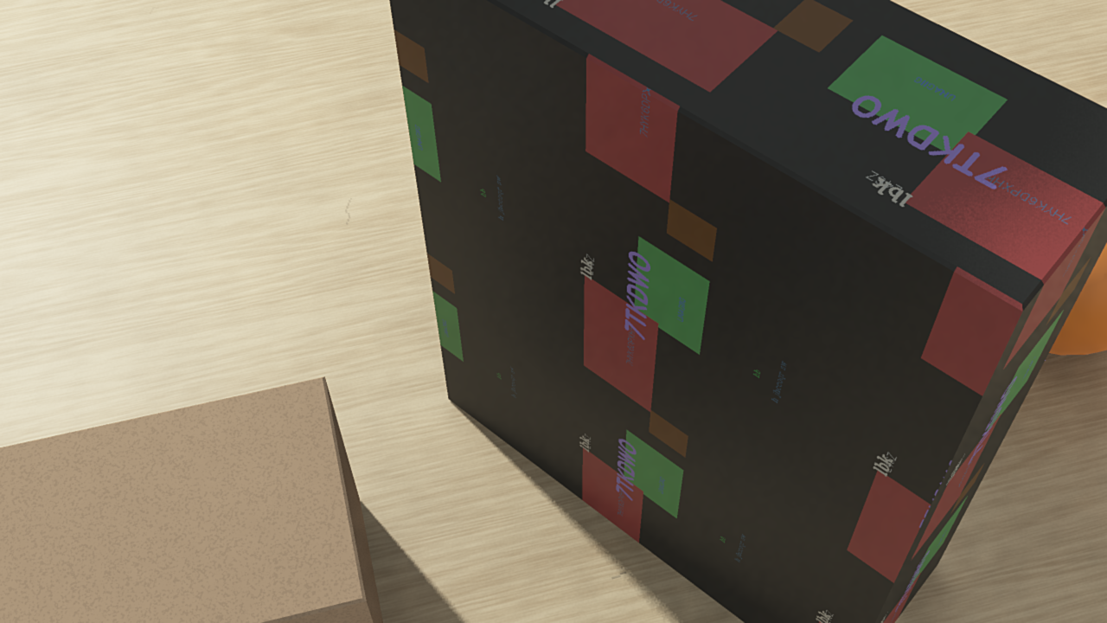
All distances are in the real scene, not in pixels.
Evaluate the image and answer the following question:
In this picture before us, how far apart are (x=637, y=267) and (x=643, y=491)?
0.11 m

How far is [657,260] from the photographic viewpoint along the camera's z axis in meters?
0.31

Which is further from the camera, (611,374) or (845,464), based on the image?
(611,374)

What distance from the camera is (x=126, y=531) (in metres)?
0.35

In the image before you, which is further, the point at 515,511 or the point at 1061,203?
the point at 515,511

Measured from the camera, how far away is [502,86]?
0.31m

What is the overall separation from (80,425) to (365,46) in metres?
0.21

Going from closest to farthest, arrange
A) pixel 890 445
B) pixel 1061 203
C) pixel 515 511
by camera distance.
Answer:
pixel 1061 203
pixel 890 445
pixel 515 511

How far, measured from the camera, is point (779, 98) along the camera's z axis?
0.27 meters

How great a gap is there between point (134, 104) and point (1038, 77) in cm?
40.5

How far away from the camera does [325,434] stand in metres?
0.37

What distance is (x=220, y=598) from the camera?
34.3 centimetres

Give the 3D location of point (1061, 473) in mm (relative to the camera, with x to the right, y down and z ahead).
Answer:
(176, 56, 449)

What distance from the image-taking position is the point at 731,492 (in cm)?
36.6

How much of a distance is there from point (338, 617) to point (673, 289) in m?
0.13

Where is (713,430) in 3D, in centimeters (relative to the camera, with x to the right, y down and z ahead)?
(4.3, 3.2, 35.0)

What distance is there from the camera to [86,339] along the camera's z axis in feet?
1.60

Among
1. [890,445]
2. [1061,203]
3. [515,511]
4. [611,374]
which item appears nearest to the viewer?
[1061,203]

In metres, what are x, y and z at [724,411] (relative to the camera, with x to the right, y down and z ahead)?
(0.045, 0.026, 0.339)

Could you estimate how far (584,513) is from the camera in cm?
44.3

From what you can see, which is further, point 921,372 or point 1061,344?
point 1061,344

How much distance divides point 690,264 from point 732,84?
48 mm

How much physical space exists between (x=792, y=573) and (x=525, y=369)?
10.2cm
